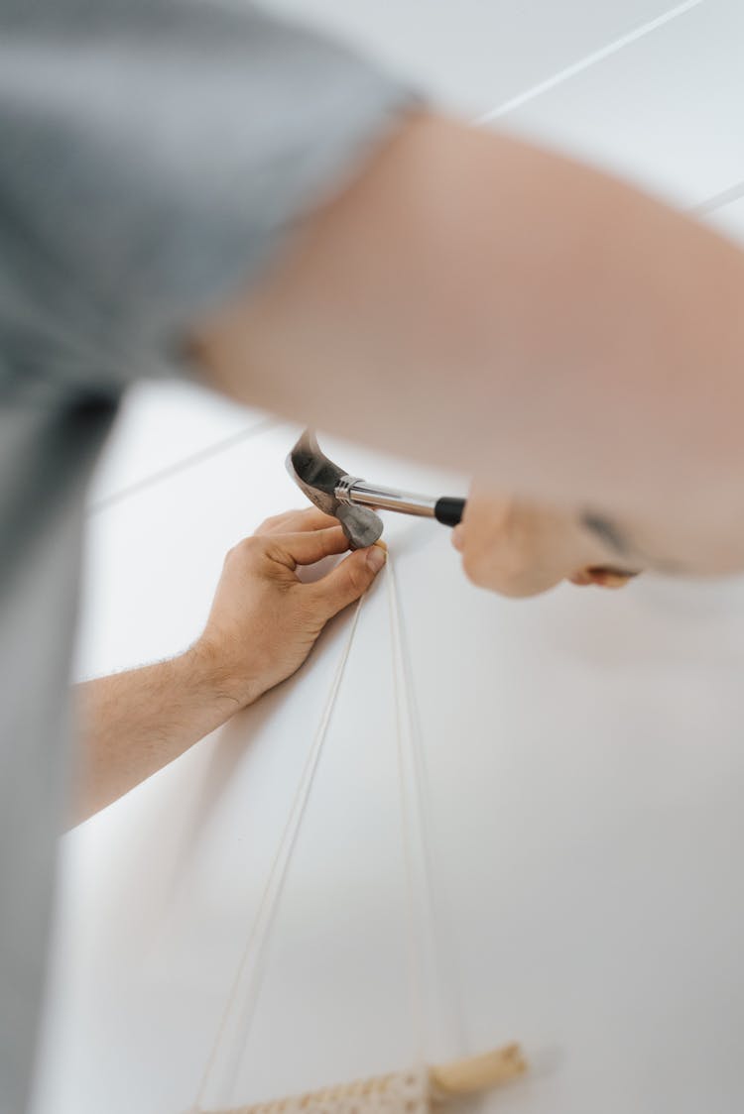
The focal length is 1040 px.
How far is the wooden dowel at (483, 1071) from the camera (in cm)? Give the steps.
Endpoints: (428, 1089), (526, 1060)
True size ≈ 7.0 cm
Size in the image = sqrt((526 - 428)^2 + (1089 - 1060)^2) = 102 px
Distance = focal length * true size / size in the image = 1040 * 7.0 / 102 = 71.4 cm
